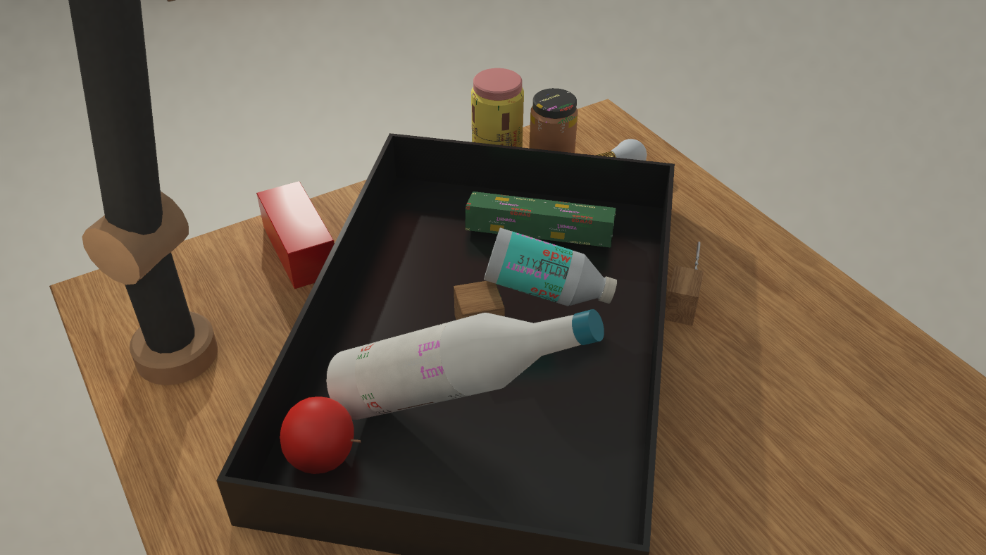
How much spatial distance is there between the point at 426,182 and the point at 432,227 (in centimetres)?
10.7

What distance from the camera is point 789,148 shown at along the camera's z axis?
8.202ft

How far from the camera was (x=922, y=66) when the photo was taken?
2.85 metres

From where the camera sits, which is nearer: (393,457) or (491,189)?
(393,457)

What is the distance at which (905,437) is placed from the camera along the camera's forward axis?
0.97 meters

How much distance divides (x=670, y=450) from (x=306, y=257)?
0.50 m

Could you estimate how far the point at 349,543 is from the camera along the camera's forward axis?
867 millimetres

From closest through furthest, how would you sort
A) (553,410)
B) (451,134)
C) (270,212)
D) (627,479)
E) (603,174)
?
1. (627,479)
2. (553,410)
3. (270,212)
4. (603,174)
5. (451,134)

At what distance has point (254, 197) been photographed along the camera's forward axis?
2.32 m

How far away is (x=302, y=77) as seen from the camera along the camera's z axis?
2.78m

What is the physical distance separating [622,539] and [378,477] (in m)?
0.25

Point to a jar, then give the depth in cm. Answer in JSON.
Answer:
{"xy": [497, 108], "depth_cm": 127.6}

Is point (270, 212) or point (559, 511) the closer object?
point (559, 511)

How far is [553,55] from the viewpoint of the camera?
2.89m

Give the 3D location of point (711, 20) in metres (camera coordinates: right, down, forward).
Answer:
(0.748, -0.879, 3.080)

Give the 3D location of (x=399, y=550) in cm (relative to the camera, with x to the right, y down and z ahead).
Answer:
(-8.9, 26.0, 85.8)

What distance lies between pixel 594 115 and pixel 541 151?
0.819ft

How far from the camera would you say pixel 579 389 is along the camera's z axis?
1.01 meters
